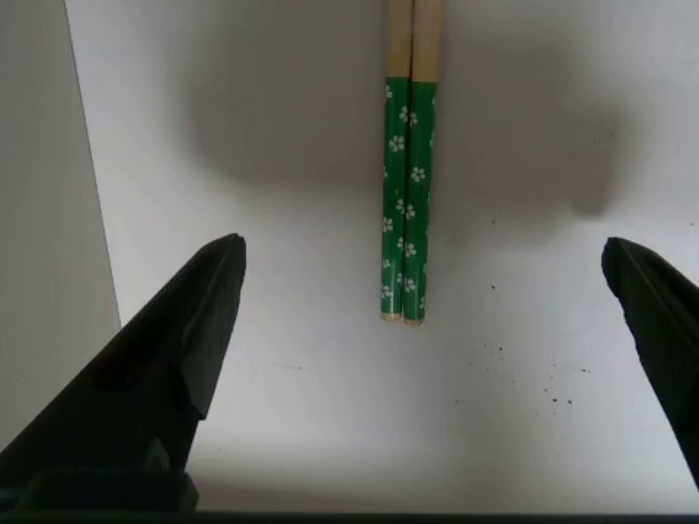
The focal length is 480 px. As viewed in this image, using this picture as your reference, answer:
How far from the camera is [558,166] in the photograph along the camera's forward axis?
13.9cm

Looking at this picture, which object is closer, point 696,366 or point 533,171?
point 696,366

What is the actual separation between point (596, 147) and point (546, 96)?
0.022 meters

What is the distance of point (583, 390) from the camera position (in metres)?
0.172

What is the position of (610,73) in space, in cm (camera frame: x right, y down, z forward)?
(7.3, -5.3, 12.6)

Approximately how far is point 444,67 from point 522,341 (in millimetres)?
98

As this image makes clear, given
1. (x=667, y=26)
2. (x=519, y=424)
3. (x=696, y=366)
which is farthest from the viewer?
(x=519, y=424)

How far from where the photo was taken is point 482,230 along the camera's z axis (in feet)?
0.498

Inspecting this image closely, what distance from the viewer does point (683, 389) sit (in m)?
0.087

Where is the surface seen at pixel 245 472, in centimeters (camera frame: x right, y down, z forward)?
(-4.6, 9.5, 22.0)

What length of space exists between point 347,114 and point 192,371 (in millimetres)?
88

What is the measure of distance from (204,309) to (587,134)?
115mm

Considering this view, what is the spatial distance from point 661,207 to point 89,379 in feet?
0.507

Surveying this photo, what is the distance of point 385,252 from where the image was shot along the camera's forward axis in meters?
0.154

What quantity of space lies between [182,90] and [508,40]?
0.317ft

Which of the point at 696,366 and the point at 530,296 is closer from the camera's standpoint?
the point at 696,366

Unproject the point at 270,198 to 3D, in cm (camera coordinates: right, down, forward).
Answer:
(-2.6, -2.1, 15.9)

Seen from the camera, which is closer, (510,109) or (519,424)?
(510,109)

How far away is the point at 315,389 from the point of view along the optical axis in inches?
7.58

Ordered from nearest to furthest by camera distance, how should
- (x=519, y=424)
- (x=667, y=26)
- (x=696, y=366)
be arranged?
(x=696, y=366) → (x=667, y=26) → (x=519, y=424)

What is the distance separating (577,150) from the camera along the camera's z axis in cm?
13.6

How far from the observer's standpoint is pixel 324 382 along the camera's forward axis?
19.0cm

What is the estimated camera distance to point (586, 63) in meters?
0.126
